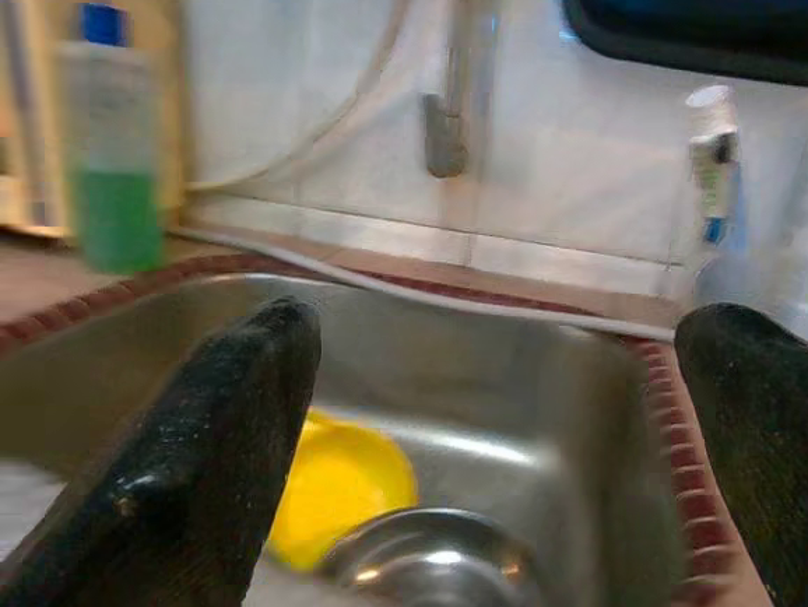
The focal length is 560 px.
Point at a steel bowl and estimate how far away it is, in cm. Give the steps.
Position in the image: (432, 561)
Edge pixels: (352, 531), (542, 594)
Apparent size = sqrt((542 - 352)^2 + (594 - 531)^2) = 200 px
Real size: about 13.7 cm
Depth = focal length * real size / apparent size = 560 * 13.7 / 200 = 38.4 cm
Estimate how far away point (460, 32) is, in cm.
49.3
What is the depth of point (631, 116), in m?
0.50
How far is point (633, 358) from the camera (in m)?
0.42
